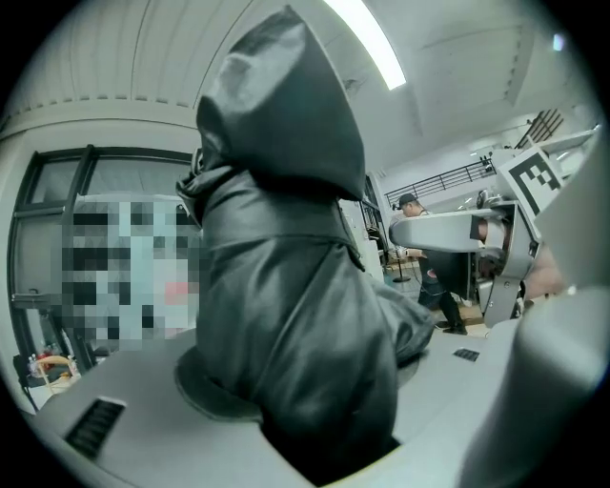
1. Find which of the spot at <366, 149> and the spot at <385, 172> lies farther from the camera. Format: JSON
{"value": "spot at <385, 172>"}
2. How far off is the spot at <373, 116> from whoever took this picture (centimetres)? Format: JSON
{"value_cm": 149}
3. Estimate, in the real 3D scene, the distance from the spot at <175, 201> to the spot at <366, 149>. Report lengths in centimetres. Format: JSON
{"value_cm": 295}
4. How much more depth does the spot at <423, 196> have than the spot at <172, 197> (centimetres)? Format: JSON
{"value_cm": 398}
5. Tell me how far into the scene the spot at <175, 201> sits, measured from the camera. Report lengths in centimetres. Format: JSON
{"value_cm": 116}
